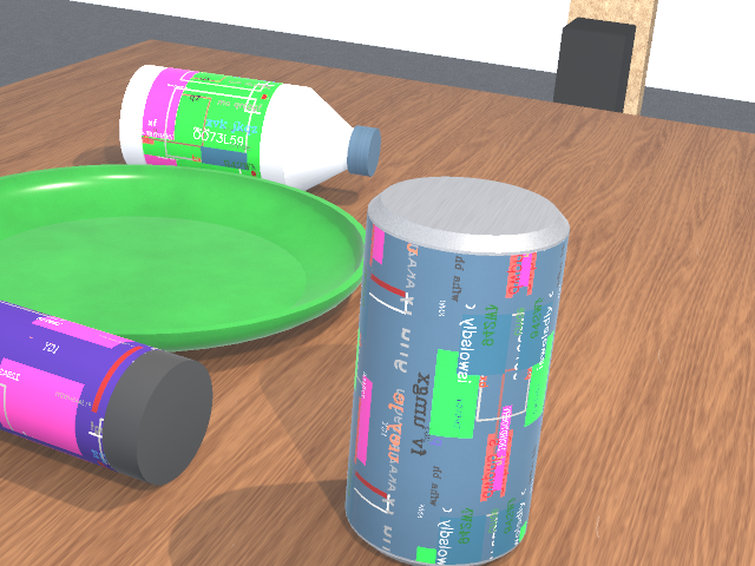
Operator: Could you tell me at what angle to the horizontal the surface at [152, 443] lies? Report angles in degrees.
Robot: 90
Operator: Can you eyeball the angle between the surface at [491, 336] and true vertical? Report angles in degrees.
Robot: 0
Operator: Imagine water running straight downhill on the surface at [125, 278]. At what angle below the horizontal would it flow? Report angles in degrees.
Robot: 0
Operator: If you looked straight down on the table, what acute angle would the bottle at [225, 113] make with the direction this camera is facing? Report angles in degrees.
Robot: 77
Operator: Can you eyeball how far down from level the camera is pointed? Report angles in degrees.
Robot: 22
